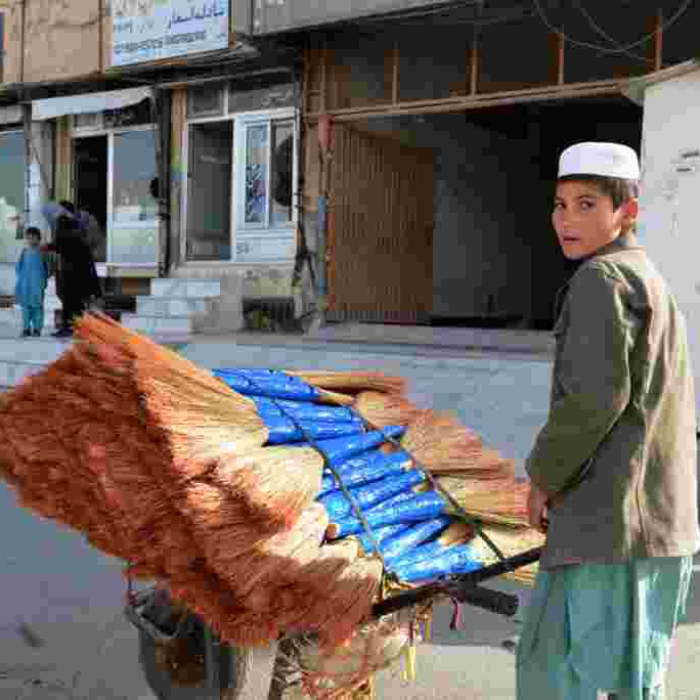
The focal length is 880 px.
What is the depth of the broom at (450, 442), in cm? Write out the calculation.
Opposite edges: (420, 414), (512, 471)
Real size ≈ 35.8 cm
Apparent size = √((512 - 420)² + (471 - 414)²) = 108 px
Depth = focal length × real size / apparent size = 880 × 35.8 / 108 = 291.7 cm
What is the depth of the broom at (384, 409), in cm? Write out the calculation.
Opposite edges: (352, 406), (416, 413)
Real size ≈ 21.9 cm
Apparent size = √((416 - 352)² + (413 - 406)²) = 64 px
Depth = focal length × real size / apparent size = 880 × 21.9 / 64 = 301.1 cm
